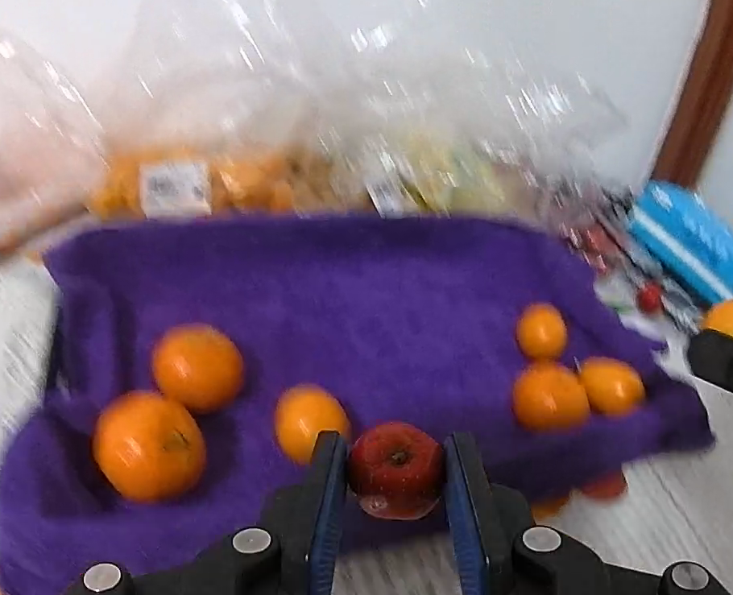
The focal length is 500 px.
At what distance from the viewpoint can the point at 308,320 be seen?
29.1 cm

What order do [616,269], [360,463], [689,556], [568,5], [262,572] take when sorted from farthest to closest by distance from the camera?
1. [568,5]
2. [616,269]
3. [689,556]
4. [360,463]
5. [262,572]

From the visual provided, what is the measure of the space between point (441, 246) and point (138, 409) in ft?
0.82

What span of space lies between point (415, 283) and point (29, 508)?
271 mm

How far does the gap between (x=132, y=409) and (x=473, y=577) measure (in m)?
0.15

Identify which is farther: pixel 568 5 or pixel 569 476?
pixel 568 5

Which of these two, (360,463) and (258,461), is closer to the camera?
(360,463)

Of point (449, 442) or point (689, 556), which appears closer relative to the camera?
point (449, 442)

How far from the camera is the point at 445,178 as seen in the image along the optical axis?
366 mm

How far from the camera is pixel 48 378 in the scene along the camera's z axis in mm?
185

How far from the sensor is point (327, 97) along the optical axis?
0.33 meters

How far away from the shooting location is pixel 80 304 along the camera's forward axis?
0.23 metres

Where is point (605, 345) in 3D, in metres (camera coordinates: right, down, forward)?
(0.151, 0.029, 0.289)

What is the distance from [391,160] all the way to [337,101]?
2.31 inches

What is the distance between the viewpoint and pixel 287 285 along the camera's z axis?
314 mm

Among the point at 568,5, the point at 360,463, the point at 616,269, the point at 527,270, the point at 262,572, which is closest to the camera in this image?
the point at 262,572

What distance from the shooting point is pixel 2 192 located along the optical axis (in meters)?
0.24

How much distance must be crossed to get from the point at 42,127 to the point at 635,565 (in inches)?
15.24

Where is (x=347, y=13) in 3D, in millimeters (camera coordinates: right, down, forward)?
(-20, -262, 404)

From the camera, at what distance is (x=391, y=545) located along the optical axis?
0.19 metres

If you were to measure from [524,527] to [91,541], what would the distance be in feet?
0.46

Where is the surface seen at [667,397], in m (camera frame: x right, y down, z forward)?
(0.171, 0.056, 0.241)

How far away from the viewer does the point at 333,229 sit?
1.090 ft
